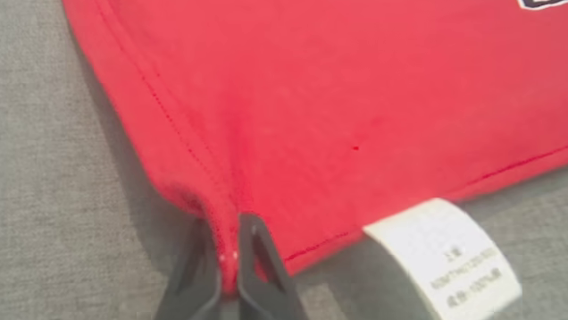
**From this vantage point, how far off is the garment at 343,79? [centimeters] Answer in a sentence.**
The camera depth at the garment at 343,79 is 16.6 cm.

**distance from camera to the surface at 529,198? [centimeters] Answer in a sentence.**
The image puts the surface at 529,198 at a depth of 16.8 cm.

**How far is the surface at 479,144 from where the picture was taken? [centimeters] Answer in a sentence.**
The distance between the camera and the surface at 479,144 comes out to 15.6 cm.

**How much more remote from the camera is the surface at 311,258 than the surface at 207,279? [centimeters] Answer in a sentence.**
Compared with the surface at 207,279, the surface at 311,258 is farther from the lens by 3.8 cm.

